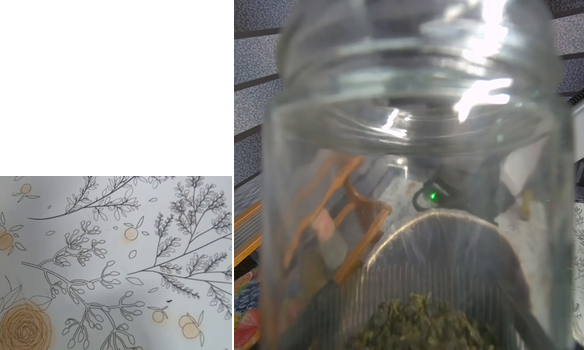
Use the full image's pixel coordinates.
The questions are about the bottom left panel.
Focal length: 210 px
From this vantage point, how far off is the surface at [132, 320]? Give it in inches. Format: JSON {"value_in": 5.4}
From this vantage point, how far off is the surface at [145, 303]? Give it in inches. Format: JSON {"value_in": 5.5}
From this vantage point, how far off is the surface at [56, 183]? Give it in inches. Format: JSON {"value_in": 6.5}
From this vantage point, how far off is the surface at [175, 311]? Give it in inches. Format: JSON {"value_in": 5.4}
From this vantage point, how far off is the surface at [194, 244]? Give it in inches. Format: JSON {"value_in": 5.8}
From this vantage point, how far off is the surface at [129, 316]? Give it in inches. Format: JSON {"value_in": 5.4}
